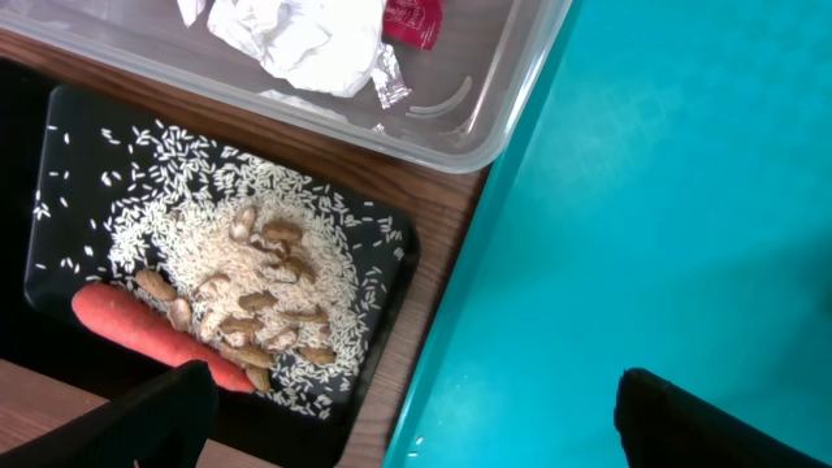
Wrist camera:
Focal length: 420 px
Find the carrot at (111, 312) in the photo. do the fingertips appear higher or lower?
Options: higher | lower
lower
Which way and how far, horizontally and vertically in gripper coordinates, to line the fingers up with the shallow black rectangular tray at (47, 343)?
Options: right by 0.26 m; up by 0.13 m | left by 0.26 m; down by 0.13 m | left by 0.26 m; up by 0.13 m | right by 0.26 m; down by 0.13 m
left by 0.26 m; down by 0.13 m
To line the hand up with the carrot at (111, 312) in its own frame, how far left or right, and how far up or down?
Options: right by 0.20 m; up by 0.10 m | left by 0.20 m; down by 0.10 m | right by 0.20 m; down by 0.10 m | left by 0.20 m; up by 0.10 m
left by 0.20 m; down by 0.10 m
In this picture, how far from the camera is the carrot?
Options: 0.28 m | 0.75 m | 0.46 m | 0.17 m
0.28 m
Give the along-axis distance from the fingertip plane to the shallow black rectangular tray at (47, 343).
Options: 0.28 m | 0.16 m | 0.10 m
0.16 m
